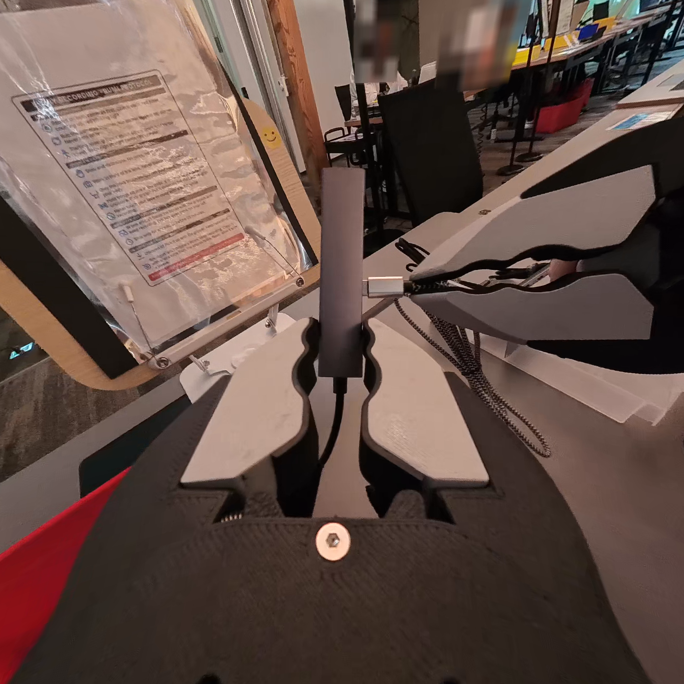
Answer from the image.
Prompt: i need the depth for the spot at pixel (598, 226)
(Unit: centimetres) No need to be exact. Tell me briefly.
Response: About 11 centimeters from the camera.

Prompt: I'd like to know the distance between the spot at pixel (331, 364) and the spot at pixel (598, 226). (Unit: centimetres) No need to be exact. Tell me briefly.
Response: roughly 12 centimeters

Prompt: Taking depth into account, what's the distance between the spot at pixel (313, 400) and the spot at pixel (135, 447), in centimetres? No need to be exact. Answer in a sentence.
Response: I get 27 centimeters.

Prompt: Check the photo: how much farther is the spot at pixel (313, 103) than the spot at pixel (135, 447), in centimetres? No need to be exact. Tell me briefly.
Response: 210 centimeters.

